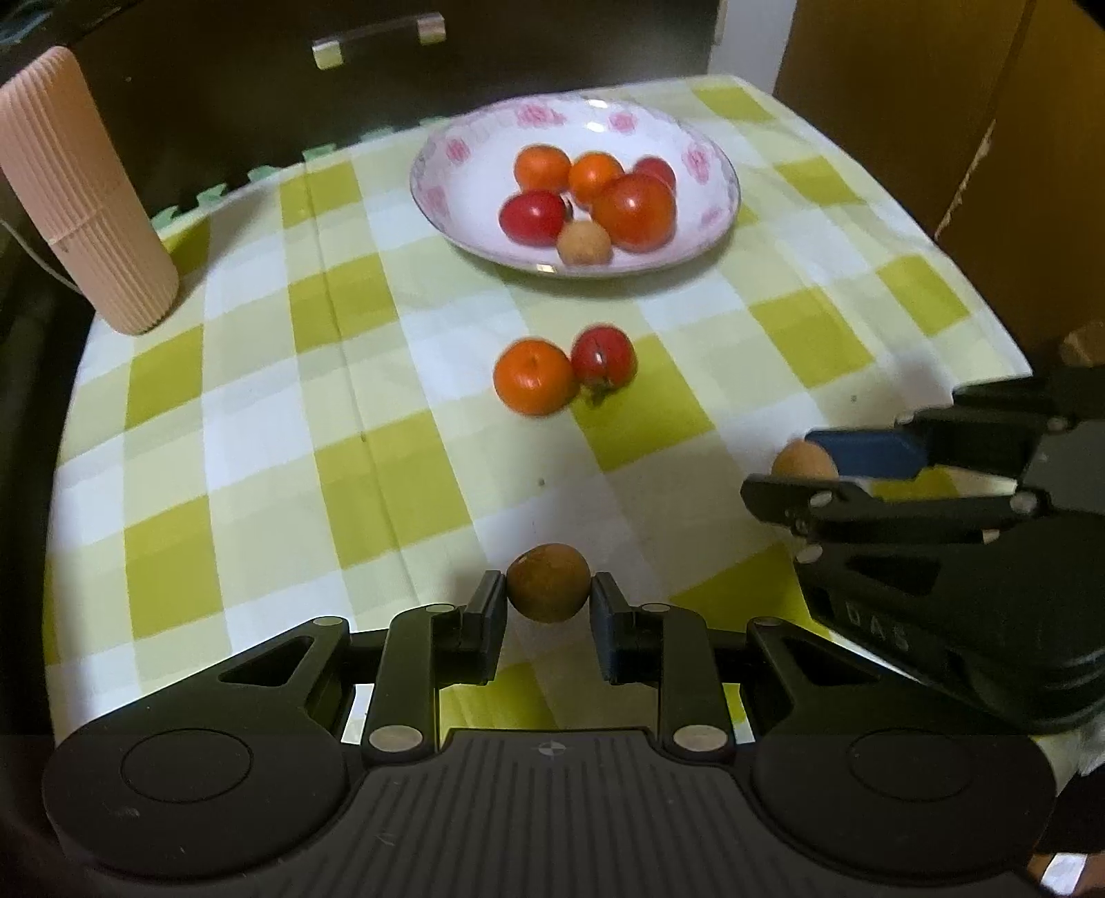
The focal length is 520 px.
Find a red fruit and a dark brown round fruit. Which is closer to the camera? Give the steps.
Red fruit: pixel (603, 356), depth ≈ 20.4 cm
Dark brown round fruit: pixel (548, 582), depth ≈ 14.0 cm
Depths: 14.0 < 20.4
Closer: dark brown round fruit
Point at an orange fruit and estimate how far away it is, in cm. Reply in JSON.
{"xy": [533, 375], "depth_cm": 19.8}
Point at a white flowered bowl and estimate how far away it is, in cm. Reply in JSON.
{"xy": [442, 148], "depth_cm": 25.8}
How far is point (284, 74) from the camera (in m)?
0.242
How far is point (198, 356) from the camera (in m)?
0.225
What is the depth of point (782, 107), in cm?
33.3
